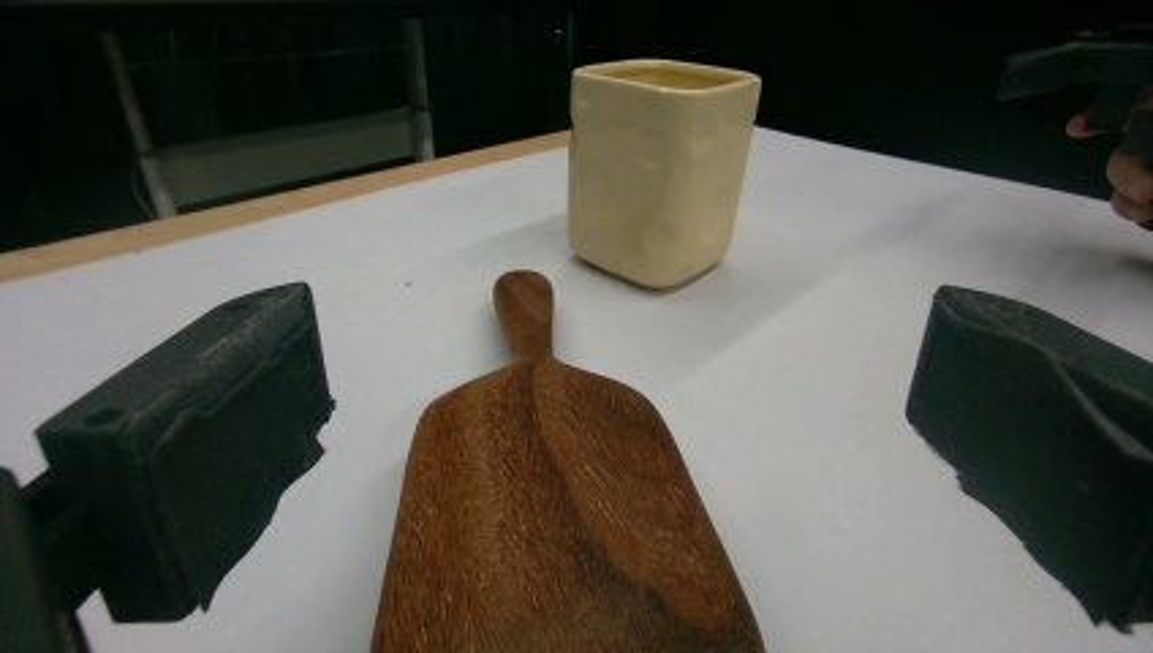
How broad is the cream cup @ x=662, y=170? (in centimetres)
Roughly 9.7 centimetres.
How far does the wooden hairbrush @ x=566, y=501 sit from the cream cup @ x=662, y=170? (in centimetres)
Estimated: 19.6 centimetres.
